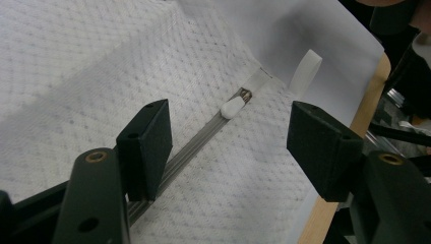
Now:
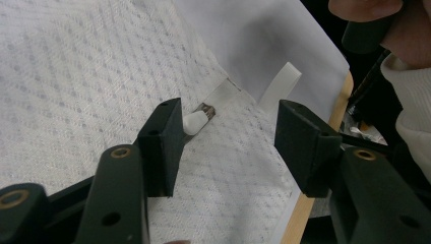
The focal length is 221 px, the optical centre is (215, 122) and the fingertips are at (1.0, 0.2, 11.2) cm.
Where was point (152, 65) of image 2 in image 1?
[201, 59]
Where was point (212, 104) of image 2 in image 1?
[249, 88]
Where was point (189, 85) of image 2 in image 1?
[229, 74]
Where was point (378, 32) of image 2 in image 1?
[404, 13]
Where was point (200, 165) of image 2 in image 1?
[234, 146]
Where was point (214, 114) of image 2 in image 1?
[251, 97]
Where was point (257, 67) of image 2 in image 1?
[287, 57]
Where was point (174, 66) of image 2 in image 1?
[217, 59]
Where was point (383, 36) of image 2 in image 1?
[410, 16]
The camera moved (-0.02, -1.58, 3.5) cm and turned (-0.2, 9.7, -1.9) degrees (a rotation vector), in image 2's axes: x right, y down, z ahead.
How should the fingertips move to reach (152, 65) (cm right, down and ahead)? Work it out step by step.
In image 1: (201, 59)
Lens distortion: small
Corrected for the turn = (201, 59) rotated by (0.2, -9.7, 1.9) degrees = (165, 56)
Parallax in x = 165 − 152 = 13 px
Pixels from centre = 165 − 215 = -50 px
Depth = (focal length × move right − pixels from centre × move ahead) / parallax = (221 × (-0.02) − (-50) × 3.5) / 13 = (-4.42 − (-175)) / 13 = 170.58 / 13 = 13.1 cm
Right of the camera = (x − centre x) × depth / focal length = (152 − 215) × 13.1 / 221 = -3.7 cm
Down from the camera = (y − centre y) × depth / focal length = (65 − 122) × 13.1 / 221 = -3.4 cm
Offset = (right, down, depth) − fingertips = (-3.7, -3.4, 13.1) − (1.0, 0.2, 11.2) = (-4.7, -3.6, 1.9) cm
Between the fingers? no
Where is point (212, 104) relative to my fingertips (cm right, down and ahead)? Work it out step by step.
In image 1: (249, 88)
Lens distortion: small
Corrected for the turn = (249, 88) rotated by (0.2, -9.7, 1.9) degrees = (212, 88)
Parallax in y = 88 − 104 = -16 px
Pixels from centre = 88 − 122 = -34 px
Depth = (focal length × move down − pixels from centre × move ahead) / parallax = (221 × (-1.58) − (-34) × 3.5) / (-16) = (-349.18 − (-119)) / (-16) = -230.18 / (-16) = 14.4 cm
Right of the camera = (x − centre x) × depth / focal length = (212 − 215) × 14.4 / 221 = -0.2 cm
Down from the camera = (y − centre y) × depth / focal length = (104 − 122) × 14.4 / 221 = -1.2 cm
Offset = (right, down, depth) − fingertips = (-0.2, -1.2, 14.4) − (1.0, 0.2, 11.2) = (-1.2, -1.4, 3.2) cm
Between the fingers? no
